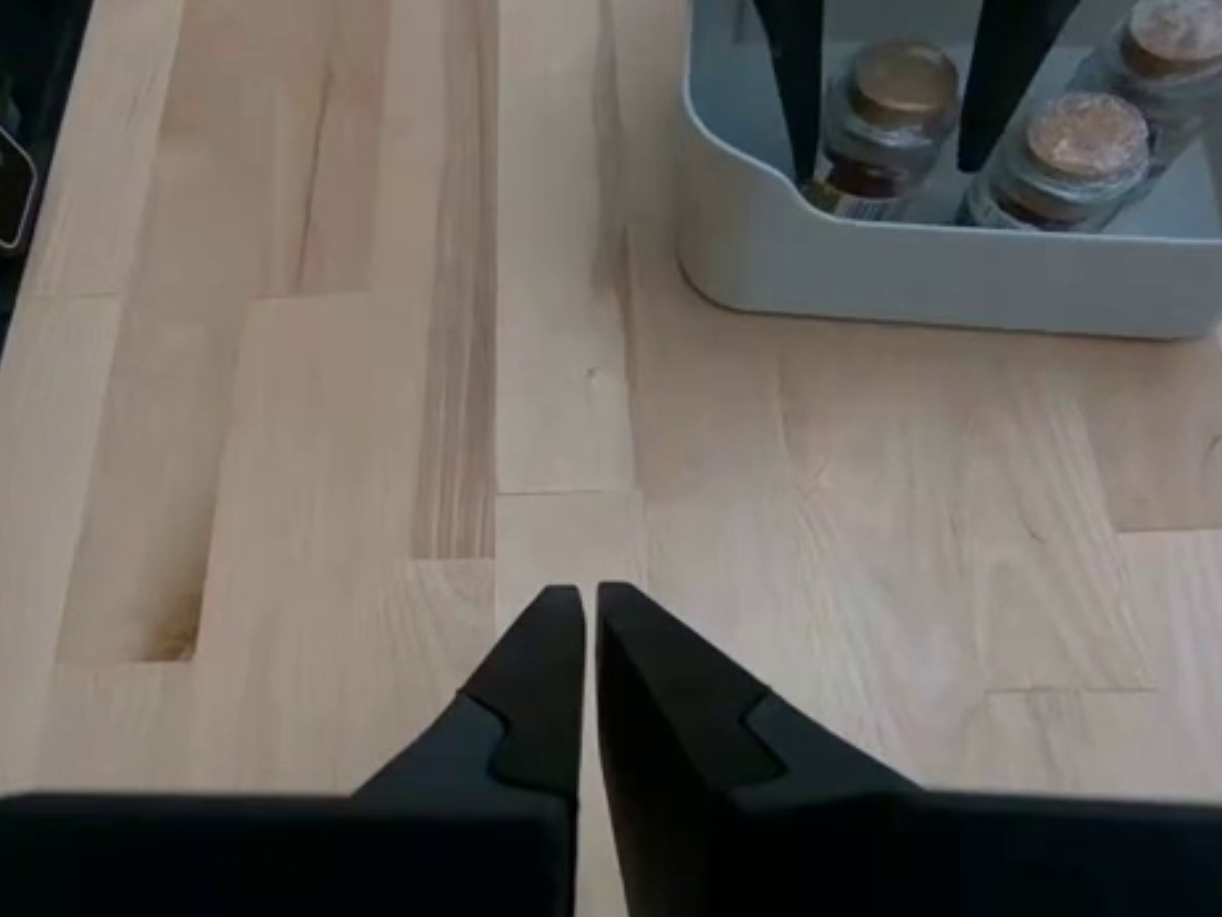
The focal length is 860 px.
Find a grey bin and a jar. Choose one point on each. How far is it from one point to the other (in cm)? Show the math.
Grey bin: pixel (1215, 262), depth: about 23.5 cm
Jar: pixel (894, 106), depth: about 24.5 cm
Offset across the image: about 9.7 cm
Depth offset = 24.5 - 23.5 = 1.0 cm
Total distance = sqrt(offset across the image^2 + depth offset^2) = sqrt(9.7^2 + 1.0^2) = 9.8 cm
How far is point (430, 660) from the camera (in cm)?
25.8
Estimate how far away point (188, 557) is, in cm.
27.7
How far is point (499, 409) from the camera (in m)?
0.287
